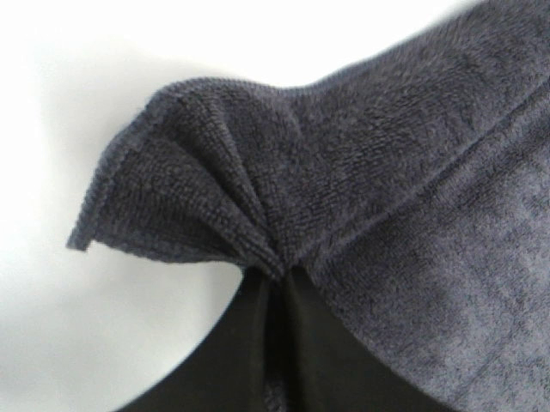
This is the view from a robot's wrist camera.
- 8 cm — is the surface at 120,125 closer than that to the camera?
- No.
- The surface at 301,360 is how far from the camera? Tell me briefly.
- That's 7.4 cm.
- Depth to the surface at 309,307, please. Tell me briefly.
- 9.3 cm or so.
- distance the surface at 91,279 and the surface at 326,39
Tell me briefly.
- That's roughly 12.3 cm.
- Estimate depth: the surface at 91,279. Tell me briefly.
- The surface at 91,279 sits about 14.1 cm away.
- What depth does the camera see the surface at 216,290 at? Tell me briefly.
- It's 15.1 cm away.
- is the surface at 326,39 closer than 12 cm to the camera
- No.
